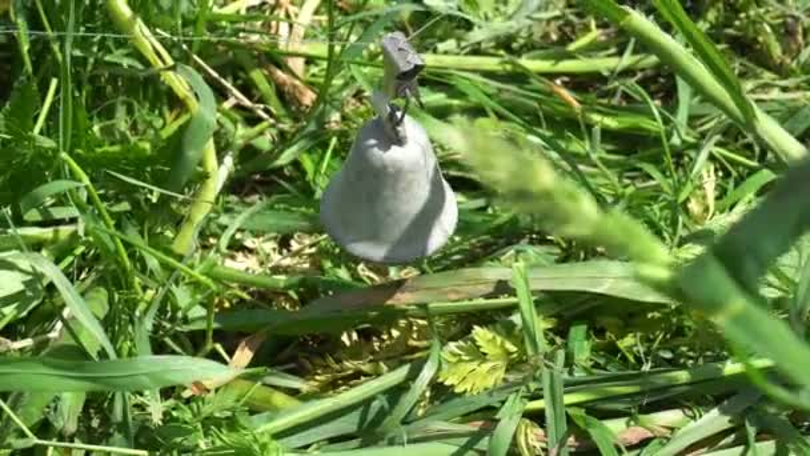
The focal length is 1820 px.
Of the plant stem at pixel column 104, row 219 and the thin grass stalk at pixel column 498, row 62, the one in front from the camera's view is the plant stem.
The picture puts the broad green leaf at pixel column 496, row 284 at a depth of 79.7 centimeters.
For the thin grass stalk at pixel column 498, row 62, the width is 0.7 centimeters.
